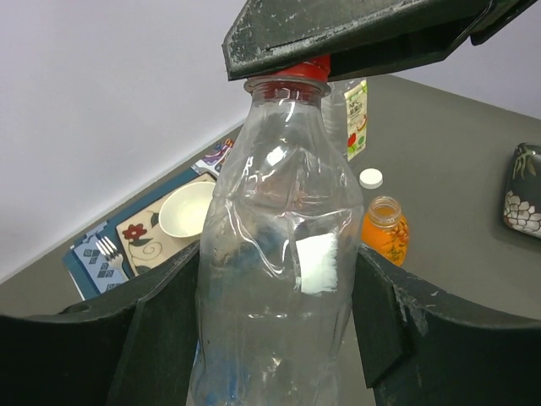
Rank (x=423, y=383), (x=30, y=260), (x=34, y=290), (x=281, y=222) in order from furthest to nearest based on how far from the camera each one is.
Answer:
(x=30, y=260)
(x=34, y=290)
(x=281, y=222)
(x=423, y=383)

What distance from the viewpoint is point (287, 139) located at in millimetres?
105

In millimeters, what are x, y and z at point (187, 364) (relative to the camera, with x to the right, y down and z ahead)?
(-31, 56, 115)

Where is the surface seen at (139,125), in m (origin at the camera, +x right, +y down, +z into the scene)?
(-0.280, -0.161, 0.678)

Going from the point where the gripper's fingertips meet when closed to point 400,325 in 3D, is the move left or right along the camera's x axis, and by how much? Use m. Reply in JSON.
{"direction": "right", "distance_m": 0.030}

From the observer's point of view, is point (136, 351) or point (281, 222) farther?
point (281, 222)

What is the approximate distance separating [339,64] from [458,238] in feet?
1.476

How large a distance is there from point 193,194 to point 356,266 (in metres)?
0.484

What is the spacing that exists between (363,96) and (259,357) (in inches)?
19.81

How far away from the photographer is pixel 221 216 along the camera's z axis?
0.339 ft

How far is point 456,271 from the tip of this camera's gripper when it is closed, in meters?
0.400

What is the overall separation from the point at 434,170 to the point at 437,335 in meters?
0.582

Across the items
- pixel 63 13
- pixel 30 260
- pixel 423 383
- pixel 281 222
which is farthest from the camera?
pixel 30 260

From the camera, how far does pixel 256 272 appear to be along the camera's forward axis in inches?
3.89

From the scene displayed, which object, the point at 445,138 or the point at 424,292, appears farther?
the point at 445,138

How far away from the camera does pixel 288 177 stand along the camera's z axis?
0.102m

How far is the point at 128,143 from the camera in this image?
682mm

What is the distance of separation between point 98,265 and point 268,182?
595 millimetres

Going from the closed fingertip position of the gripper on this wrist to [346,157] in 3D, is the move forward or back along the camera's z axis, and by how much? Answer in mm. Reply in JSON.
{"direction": "forward", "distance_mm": 446}

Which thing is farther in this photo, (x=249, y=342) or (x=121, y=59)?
(x=121, y=59)

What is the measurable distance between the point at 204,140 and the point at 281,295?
0.736 meters

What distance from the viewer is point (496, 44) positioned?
61.7 centimetres

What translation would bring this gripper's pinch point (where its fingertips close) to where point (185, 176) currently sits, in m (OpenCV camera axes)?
(-0.192, -0.077, 0.556)

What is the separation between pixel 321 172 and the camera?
10.5cm

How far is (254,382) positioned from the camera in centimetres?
10.6

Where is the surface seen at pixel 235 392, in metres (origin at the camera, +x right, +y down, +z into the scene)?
(-0.013, 0.062, 0.108)

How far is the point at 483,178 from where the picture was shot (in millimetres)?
547
